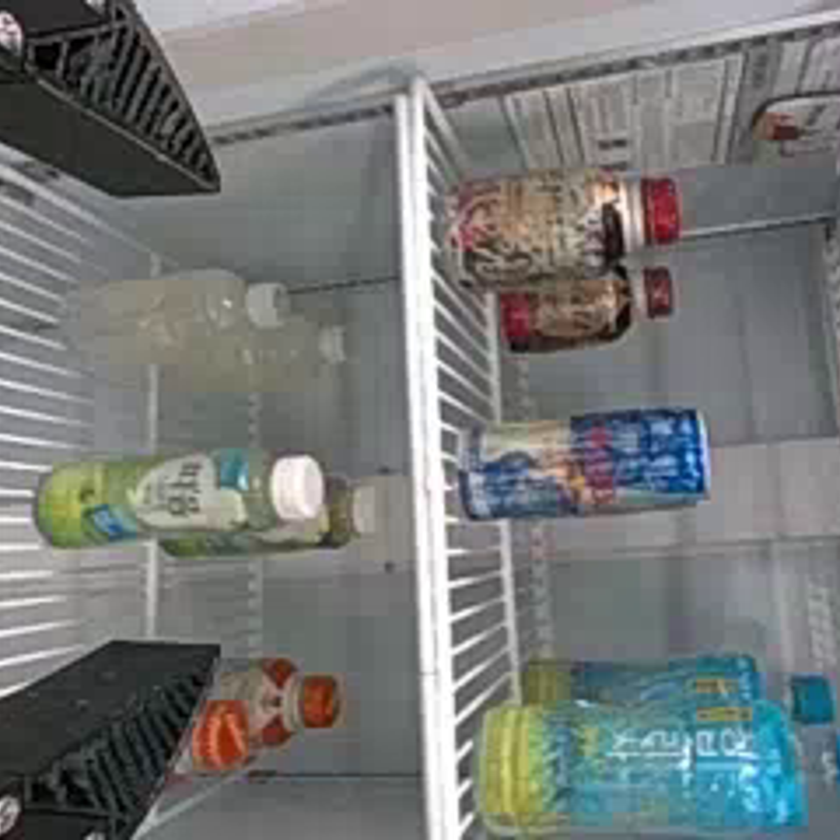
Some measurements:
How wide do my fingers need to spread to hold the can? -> 5.0 cm
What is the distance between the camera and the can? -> 39.7 cm
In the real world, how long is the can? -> 13.2 cm
